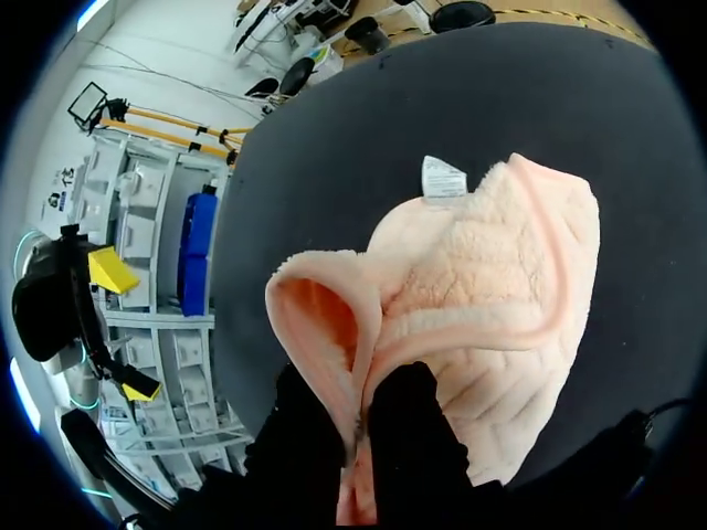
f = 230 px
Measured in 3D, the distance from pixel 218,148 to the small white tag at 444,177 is 1.839 meters.
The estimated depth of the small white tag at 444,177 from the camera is 0.147 meters.
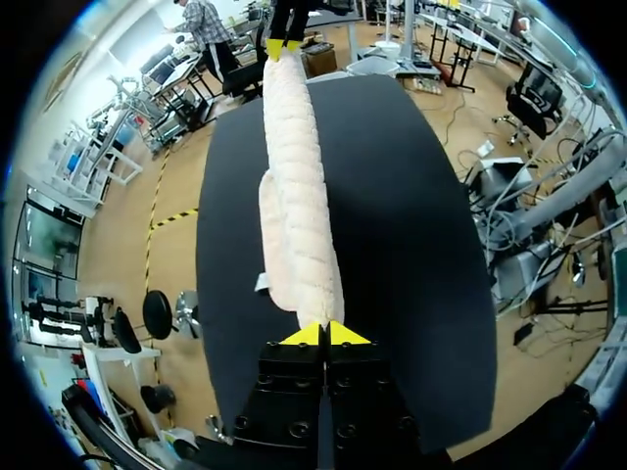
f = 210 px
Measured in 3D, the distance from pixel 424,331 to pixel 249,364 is 0.368 meters.
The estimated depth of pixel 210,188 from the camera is 0.513 meters.
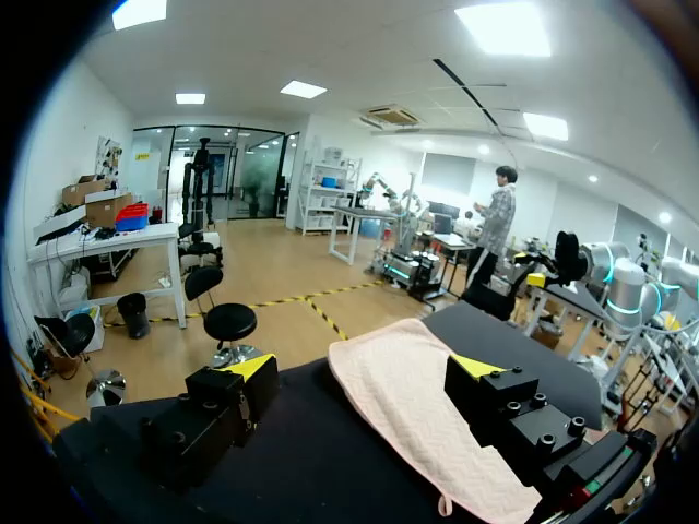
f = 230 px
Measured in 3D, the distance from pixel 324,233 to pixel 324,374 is 3.908 meters.
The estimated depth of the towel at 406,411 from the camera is 0.346 meters.
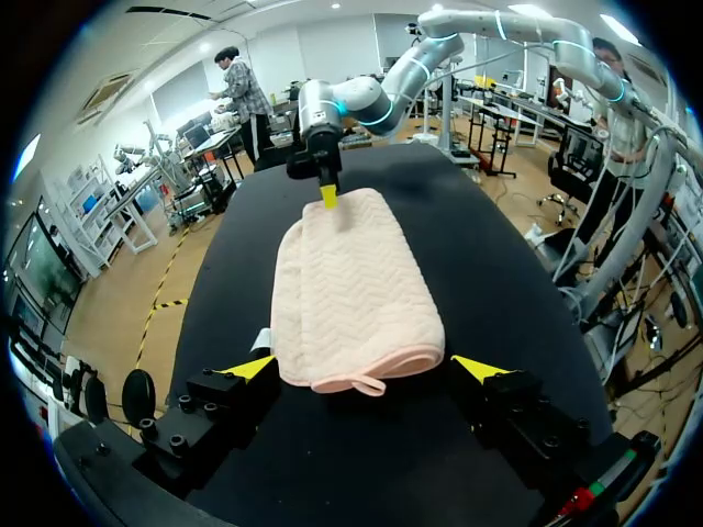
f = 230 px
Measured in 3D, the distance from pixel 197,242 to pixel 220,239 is 1.665 meters.
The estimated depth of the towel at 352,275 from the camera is 0.316 meters.
